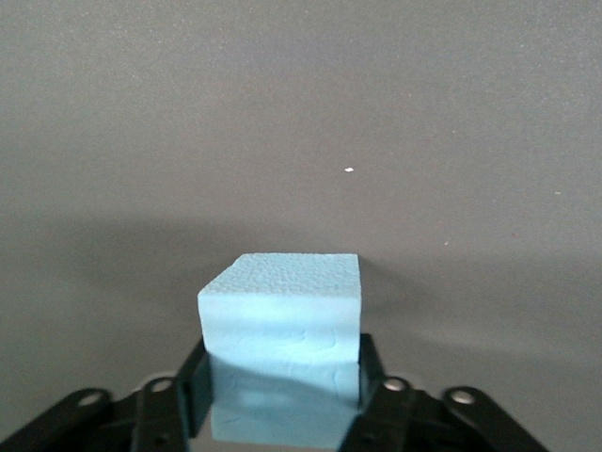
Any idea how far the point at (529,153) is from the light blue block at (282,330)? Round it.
about 5 inches

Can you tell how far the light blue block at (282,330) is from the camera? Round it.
about 5 inches

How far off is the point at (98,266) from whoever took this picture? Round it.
about 8 inches

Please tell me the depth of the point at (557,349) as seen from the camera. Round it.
about 7 inches

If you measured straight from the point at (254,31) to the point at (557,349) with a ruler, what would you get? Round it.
about 8 inches

